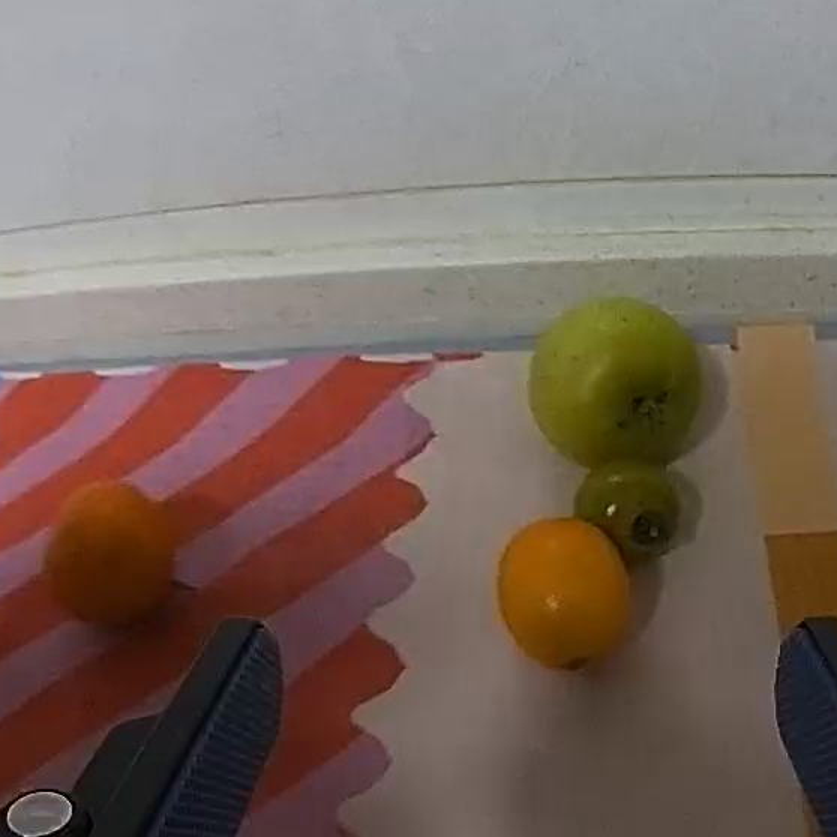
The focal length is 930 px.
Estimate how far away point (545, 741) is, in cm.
20.8
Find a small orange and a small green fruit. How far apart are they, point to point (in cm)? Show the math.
Small orange: pixel (561, 584), depth ≈ 21.3 cm
Small green fruit: pixel (629, 497), depth ≈ 23.5 cm
Offset in the image plane ≈ 2.5 cm
Depth offset = 23.5 − 21.3 = 2.2 cm
Total distance = √(offset in the image plane² + depth offset²) = √(2.5² + 2.2²) = 3.3 cm
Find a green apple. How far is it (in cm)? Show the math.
Location: (611, 387)
Edges: (529, 384), (700, 377)
Apparent span = √((700 − 529)² + (384 − 377)²) = 171 px
Real span ≈ 4.8 cm
Depth = focal length × real span / apparent span = 930 × 4.8 / 171 = 26.1 cm
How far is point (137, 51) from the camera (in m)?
0.257
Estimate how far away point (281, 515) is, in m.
0.270
